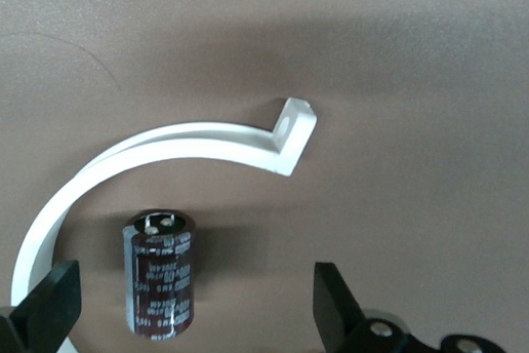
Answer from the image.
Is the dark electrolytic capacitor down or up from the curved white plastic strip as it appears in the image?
down
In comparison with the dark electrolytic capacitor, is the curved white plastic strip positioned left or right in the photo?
right
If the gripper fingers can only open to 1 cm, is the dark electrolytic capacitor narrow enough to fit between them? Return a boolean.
false
